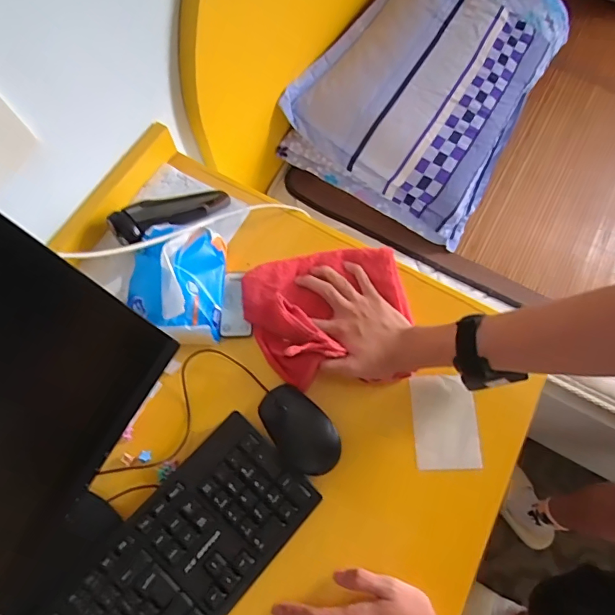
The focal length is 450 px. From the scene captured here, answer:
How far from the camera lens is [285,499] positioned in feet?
1.587

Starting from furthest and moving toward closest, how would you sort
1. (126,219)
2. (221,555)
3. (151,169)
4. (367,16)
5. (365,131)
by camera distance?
(367,16) > (365,131) > (151,169) > (126,219) > (221,555)

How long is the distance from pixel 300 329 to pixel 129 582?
0.297 m

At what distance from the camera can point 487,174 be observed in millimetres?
885

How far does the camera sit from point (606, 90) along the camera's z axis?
39.21 inches

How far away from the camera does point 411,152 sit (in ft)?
2.794

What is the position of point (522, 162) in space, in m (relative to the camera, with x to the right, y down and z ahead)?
(0.480, -0.324, 0.969)

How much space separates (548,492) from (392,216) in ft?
2.884

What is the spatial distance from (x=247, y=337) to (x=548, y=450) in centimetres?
99.5

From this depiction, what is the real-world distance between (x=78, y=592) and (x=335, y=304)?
0.379 m

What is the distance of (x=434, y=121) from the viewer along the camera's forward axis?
2.764ft

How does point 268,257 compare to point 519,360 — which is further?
point 268,257

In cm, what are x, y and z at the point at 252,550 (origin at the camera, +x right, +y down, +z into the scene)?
(-5.4, 24.5, 47.1)

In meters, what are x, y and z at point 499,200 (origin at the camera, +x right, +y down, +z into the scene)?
(0.433, -0.243, 0.985)

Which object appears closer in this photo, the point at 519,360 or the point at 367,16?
the point at 519,360

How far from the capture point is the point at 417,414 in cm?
53.0

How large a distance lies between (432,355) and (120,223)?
0.404m

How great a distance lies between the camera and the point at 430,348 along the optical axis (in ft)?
1.571

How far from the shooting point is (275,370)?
1.786ft

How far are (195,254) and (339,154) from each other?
0.482m

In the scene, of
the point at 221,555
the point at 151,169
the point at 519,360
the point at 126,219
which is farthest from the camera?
the point at 151,169

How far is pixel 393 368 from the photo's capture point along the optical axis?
1.665ft

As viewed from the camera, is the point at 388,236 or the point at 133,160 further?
the point at 388,236
